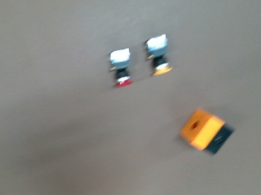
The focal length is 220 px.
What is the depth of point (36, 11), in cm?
45.5
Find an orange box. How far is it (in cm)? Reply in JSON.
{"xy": [202, 130], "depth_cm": 47.4}
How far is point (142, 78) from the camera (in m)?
0.504
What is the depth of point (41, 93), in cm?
51.0
